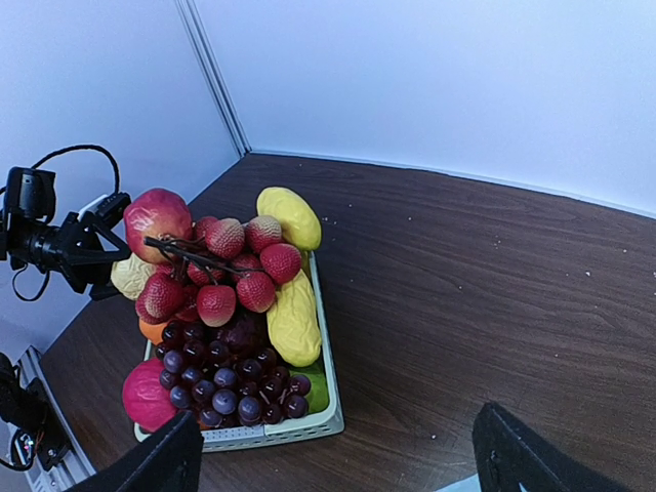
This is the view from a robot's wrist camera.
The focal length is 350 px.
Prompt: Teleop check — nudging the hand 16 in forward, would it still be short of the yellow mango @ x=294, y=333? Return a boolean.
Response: False

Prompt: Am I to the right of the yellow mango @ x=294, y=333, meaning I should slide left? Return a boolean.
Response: True

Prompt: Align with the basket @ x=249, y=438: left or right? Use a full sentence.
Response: In this image, the basket sits on the gripper's left.

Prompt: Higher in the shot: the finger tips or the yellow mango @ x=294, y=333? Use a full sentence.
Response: In the shot, the yellow mango @ x=294, y=333 appears higher than the finger tips.

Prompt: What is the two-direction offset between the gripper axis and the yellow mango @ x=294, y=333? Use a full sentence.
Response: In the tool frame, pointing the fingers straight at the yellow mango @ x=294, y=333 calls for a shift of 1 in left and 4 in down.

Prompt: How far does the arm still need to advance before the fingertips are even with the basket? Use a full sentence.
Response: In the pointing direction, the distance still to close between the jaws and the basket is 4 in.

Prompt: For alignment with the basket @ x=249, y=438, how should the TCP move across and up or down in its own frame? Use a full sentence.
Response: To line the gripper up with the basket @ x=249, y=438 in its own frame, it should move 3 in left and 7 in down.

